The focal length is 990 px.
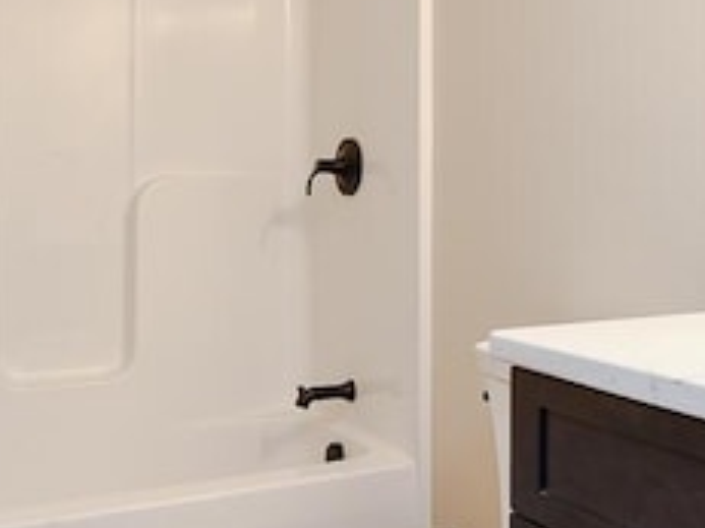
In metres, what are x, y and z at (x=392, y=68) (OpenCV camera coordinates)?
(0.11, -0.50, 2.56)

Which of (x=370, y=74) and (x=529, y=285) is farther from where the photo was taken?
(x=370, y=74)

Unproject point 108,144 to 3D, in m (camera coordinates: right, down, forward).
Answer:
(-0.69, -0.34, 2.90)

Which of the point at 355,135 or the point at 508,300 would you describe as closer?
the point at 508,300

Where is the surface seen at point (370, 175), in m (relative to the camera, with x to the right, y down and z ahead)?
(0.06, -0.24, 2.69)

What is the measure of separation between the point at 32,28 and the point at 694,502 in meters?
2.42

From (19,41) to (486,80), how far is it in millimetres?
1368

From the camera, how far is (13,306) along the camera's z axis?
280 cm

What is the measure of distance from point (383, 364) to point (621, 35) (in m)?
1.18

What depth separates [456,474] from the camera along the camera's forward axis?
2340 mm

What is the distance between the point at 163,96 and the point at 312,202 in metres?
0.54

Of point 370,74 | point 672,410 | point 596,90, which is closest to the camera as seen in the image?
point 672,410

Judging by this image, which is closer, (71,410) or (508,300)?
(508,300)

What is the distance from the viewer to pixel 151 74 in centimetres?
294

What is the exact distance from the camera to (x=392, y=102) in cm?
256

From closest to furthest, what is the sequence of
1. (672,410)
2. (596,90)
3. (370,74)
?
(672,410), (596,90), (370,74)

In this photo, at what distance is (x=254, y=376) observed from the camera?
10.0ft

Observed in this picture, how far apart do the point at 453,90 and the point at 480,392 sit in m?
0.70

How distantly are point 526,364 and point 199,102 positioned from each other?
207 centimetres

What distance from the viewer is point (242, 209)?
3.05 meters

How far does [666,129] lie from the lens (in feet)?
5.39

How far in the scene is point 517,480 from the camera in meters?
1.14

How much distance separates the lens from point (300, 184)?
311cm
